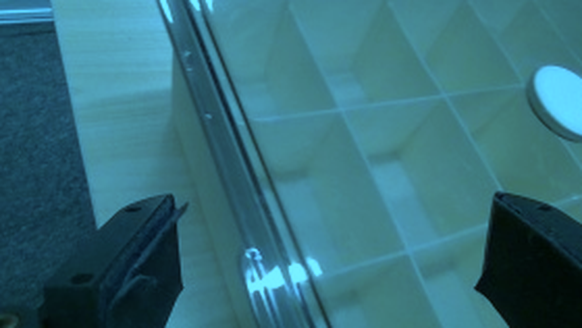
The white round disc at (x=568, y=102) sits 7 in from the camera.
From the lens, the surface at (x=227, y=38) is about 8 in away.
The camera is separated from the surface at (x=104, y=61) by 9 in.
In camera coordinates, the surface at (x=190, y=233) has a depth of 8 in.
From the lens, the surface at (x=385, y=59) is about 9 in away.
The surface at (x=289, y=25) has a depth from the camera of 8 in.
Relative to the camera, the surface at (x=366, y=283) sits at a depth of 7 in.
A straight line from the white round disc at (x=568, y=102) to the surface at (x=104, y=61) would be 8 in long.
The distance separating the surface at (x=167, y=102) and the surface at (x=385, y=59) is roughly 5 in.
